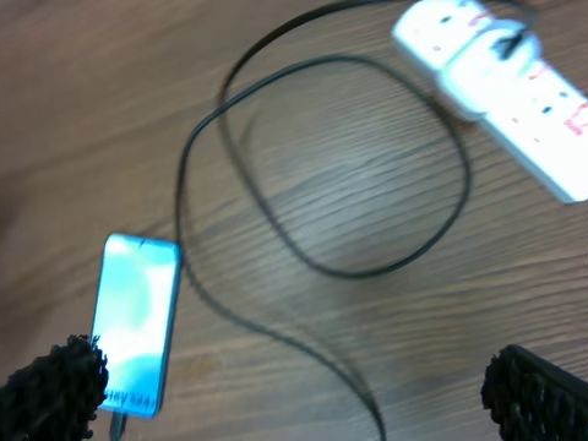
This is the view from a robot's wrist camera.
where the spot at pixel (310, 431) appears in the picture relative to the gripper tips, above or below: below
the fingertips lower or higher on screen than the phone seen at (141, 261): lower
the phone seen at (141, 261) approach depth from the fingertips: 24.0 centimeters
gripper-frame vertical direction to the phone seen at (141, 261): down
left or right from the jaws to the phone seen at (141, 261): left
